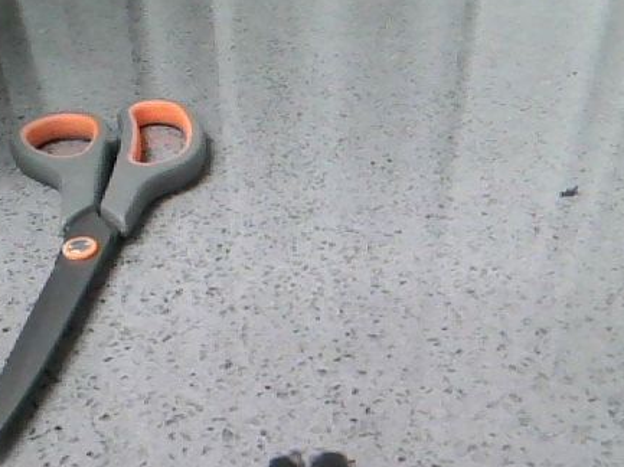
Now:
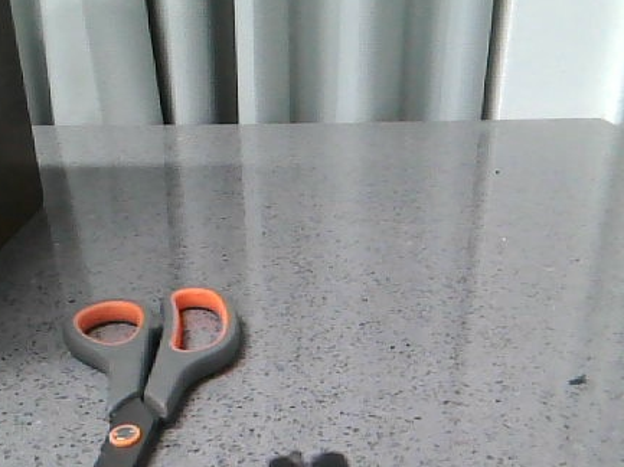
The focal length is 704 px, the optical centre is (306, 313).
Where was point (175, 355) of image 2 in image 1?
[133, 168]
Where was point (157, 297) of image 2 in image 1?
[115, 113]
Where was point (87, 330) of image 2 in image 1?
[37, 146]
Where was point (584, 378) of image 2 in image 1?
[576, 190]
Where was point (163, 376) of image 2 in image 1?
[121, 190]
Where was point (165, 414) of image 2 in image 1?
[124, 228]
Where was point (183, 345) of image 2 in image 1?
[143, 159]
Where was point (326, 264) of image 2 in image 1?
[302, 79]
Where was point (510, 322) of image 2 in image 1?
[501, 136]
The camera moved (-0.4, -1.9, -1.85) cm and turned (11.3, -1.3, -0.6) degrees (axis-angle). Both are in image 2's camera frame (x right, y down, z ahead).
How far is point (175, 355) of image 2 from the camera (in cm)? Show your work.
In image 1: (133, 168)
Lens distortion: small
Corrected for the turn = (133, 168) rotated by (-11.3, 1.3, 0.6) degrees = (154, 308)
Shift in y = 308 - 355 = -47 px
Pixels from centre = 308 - 313 = -5 px
Depth = (focal length * move down - pixels from centre * move ahead) / shift = (704 * (-1.9) - (-5) * (-1.85)) / (-47) = (-1337.6 - 9.25) / (-47) = -1346.85 / (-47) = 28.7 cm
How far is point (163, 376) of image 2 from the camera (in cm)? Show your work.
In image 1: (121, 190)
Lens distortion: small
Corrected for the turn = (121, 190) rotated by (-11.3, 1.3, 0.6) degrees = (141, 329)
Shift in y = 329 - 376 = -47 px
Pixels from centre = 329 - 313 = 16 px
Depth = (focal length * move down - pixels from centre * move ahead) / shift = (704 * (-1.9) - 16 * (-1.85)) / (-47) = (-1337.6 - (-29.6)) / (-47) = -1308 / (-47) = 27.8 cm
